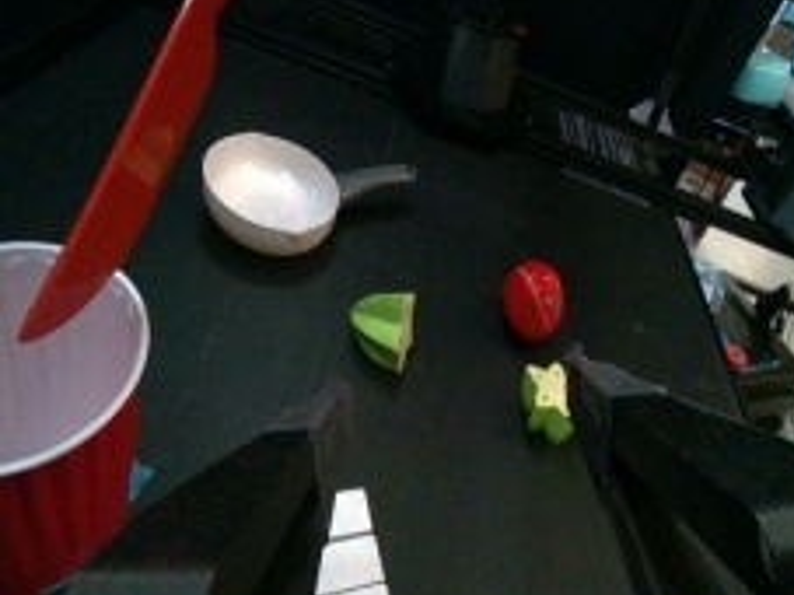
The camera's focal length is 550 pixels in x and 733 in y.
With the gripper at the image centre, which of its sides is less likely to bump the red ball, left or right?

Left

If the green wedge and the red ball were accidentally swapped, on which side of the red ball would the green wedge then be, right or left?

Right

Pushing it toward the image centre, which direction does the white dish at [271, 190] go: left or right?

Right

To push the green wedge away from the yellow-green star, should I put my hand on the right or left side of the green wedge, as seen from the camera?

Right

